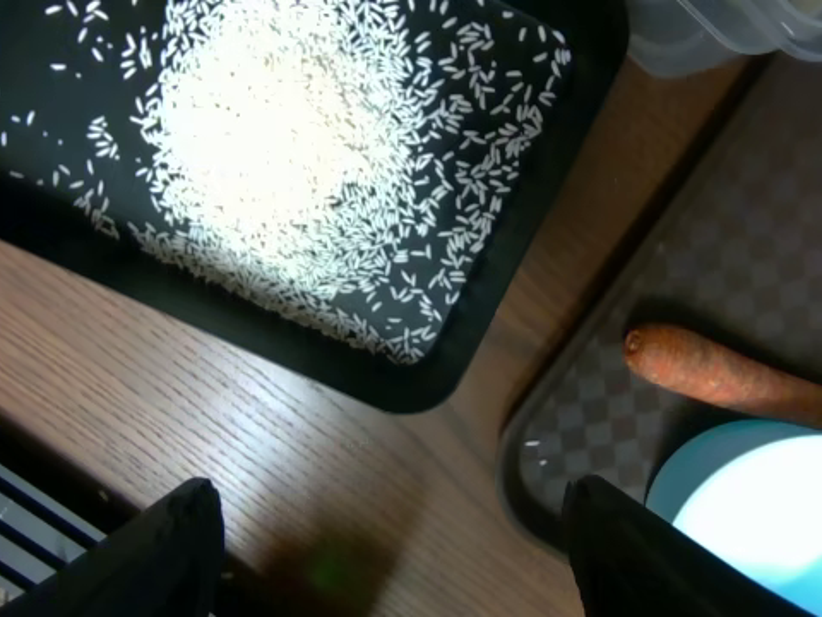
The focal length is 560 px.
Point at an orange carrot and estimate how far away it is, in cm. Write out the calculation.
Location: (672, 357)
Endpoints: (744, 412), (761, 365)
Apparent size = sqrt((761 - 744)^2 + (412 - 365)^2) = 50 px
Real size ≈ 2.2 cm
Depth = focal length * real size / apparent size = 560 * 2.2 / 50 = 24.6 cm
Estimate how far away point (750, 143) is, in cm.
24.7
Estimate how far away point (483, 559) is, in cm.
29.1
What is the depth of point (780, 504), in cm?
27.6
